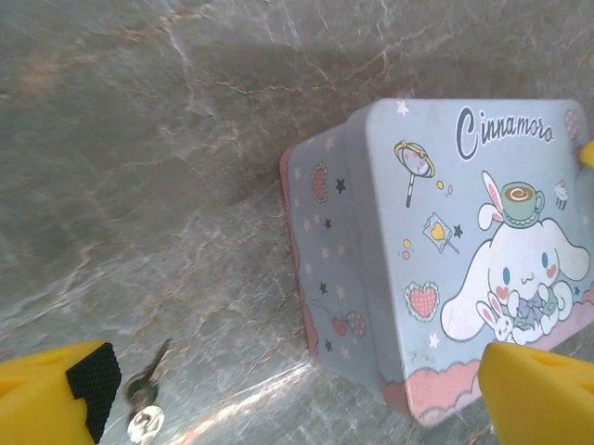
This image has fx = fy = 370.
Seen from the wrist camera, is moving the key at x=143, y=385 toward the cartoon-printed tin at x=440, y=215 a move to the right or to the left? right
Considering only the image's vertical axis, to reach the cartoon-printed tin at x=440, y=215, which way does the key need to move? up
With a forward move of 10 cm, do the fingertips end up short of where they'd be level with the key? No.
